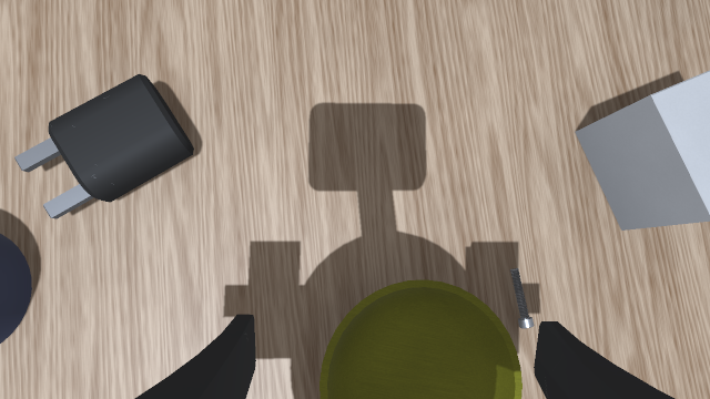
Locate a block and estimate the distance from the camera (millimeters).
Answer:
(656, 156), 185 millimeters

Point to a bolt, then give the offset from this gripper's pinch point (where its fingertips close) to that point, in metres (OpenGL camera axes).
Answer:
(521,300), offset (0.063, -0.009, -0.090)

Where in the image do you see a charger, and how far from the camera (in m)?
[111, 144], 0.178 m

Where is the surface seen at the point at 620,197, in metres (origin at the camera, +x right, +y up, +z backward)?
(0.120, 0.001, -0.214)

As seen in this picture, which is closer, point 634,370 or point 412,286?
point 412,286

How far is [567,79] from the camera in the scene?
230 mm

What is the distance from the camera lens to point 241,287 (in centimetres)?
20.1

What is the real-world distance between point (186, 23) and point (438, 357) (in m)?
0.185

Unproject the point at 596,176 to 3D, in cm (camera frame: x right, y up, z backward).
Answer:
(11.4, 1.1, -22.4)

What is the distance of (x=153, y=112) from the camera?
0.594ft

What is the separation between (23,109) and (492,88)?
0.208 metres

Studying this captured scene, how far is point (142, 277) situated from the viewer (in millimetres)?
197

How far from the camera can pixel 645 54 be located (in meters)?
0.236

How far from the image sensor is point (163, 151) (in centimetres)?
18.3

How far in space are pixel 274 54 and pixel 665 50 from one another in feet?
0.637

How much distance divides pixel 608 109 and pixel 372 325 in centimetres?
15.5

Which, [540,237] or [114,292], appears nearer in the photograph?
[114,292]

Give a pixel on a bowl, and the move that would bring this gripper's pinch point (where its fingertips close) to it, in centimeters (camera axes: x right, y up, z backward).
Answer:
(421,347), offset (1.8, -2.7, -8.3)

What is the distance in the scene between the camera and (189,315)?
19.7 centimetres

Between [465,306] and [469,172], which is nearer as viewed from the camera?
[465,306]

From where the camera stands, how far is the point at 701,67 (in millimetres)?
239
